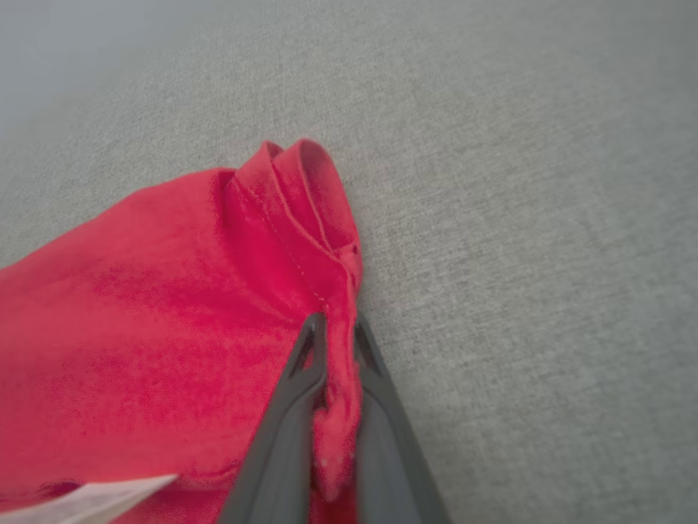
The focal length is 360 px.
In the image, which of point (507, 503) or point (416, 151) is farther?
point (416, 151)

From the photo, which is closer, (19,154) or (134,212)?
(134,212)

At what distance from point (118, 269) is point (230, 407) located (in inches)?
2.46

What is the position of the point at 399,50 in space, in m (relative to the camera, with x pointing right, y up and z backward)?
(0.020, 0.084, -0.150)

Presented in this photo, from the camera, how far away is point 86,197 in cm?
16.7

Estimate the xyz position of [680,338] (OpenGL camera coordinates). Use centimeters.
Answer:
(6.8, -1.6, -7.4)

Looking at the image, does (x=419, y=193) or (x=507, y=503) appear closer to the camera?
(x=507, y=503)

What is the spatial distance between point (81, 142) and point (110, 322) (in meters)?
0.15

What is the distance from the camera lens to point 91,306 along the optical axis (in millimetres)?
116

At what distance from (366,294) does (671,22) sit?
0.428 ft

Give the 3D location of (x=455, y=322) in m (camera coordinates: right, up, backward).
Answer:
(0.026, -0.015, -0.089)

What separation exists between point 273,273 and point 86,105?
0.25m

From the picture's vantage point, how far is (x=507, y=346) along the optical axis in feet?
0.27

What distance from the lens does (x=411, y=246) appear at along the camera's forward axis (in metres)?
0.10

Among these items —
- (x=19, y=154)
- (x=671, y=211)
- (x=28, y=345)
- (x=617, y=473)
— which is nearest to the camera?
(x=617, y=473)

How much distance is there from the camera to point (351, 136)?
0.428ft

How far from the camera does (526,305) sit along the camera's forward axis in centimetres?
8.6

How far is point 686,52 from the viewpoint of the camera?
110 millimetres

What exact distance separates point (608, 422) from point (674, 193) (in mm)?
58

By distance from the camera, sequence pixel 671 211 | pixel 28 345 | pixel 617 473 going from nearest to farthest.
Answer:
1. pixel 617 473
2. pixel 671 211
3. pixel 28 345

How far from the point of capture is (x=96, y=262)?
4.68 inches

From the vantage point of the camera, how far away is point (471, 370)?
3.25 inches

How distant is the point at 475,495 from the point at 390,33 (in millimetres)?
169
